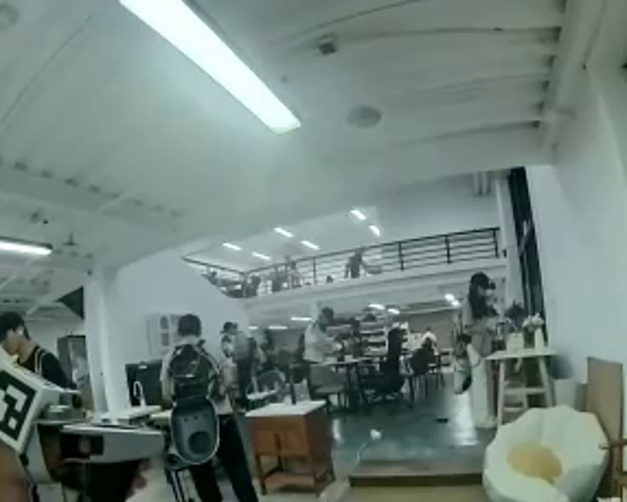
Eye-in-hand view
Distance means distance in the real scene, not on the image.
Work out how far the point at <312, 426> is from the point at <139, 356>. Roughly is fine.
Roughly 11 ft.
Work out how far the point at <340, 176> is from the point at <150, 209>. Roughly is fine.
Roughly 7 ft.
Work out how far the point at <549, 126> is from the point at <437, 101>. Roughly is fine.
Roughly 3 ft.
How far away from the viewer does the point at <549, 126> sit? Roughly is fine.
Roughly 7 ft.
hey which is further back, the point at <150, 204> or the point at <437, 101>
The point at <150, 204>.
Depth to the point at <340, 176>, please. Roughly is fine.
Roughly 10 ft.
How much distance separates the camera from the point at <312, 426>? Roughly is fine.
Roughly 8 ft.
Estimate the camera's range to the point at <139, 356>. Roughly is fine.
Roughly 16 ft.
